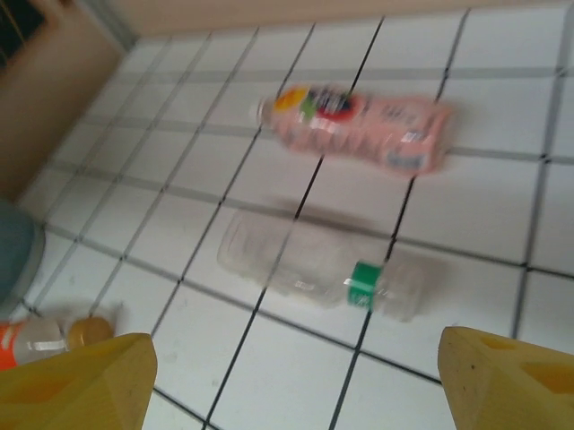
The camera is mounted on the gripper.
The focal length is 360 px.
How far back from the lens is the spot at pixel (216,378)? It's 12.2 in away.
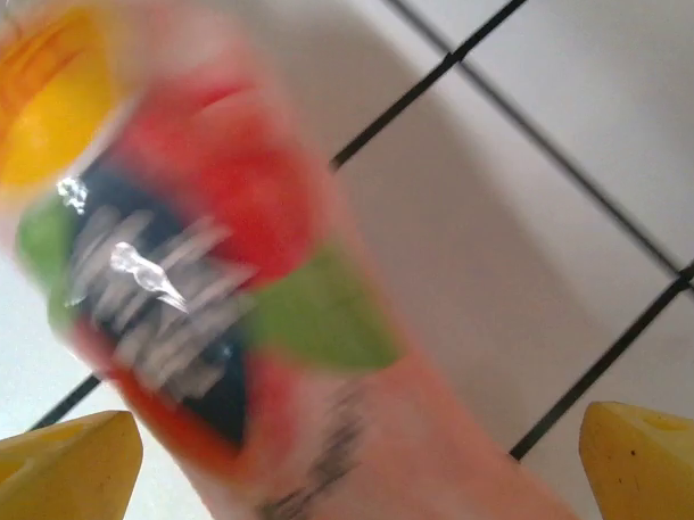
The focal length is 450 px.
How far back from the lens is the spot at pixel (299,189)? It's 3.5 in away.
